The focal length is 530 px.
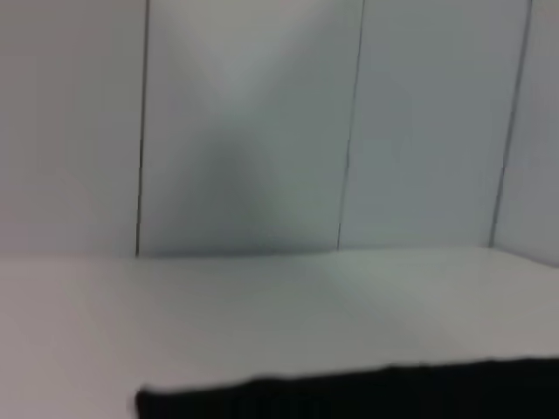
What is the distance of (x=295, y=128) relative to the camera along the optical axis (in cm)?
96.2

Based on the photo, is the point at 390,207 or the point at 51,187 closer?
the point at 51,187

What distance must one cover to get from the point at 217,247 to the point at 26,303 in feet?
1.179

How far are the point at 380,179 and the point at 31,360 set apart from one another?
28.75 inches

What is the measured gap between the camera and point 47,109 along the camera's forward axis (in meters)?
0.807

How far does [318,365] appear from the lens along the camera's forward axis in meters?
0.544

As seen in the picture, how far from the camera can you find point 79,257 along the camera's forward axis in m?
0.863

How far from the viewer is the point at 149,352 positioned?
543 millimetres

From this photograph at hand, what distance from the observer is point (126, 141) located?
85.7cm

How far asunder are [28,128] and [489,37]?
87.7cm

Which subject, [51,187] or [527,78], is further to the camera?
[527,78]

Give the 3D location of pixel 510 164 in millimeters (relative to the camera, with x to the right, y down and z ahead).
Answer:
(508, -103, 1151)

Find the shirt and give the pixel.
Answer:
(366, 393)

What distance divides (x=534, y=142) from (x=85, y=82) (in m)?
0.871

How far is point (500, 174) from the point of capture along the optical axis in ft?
3.811

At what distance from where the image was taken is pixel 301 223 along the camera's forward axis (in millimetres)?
1004

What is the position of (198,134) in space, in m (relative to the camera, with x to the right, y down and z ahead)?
(-0.126, -0.131, 0.898)

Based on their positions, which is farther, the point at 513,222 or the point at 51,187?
the point at 513,222
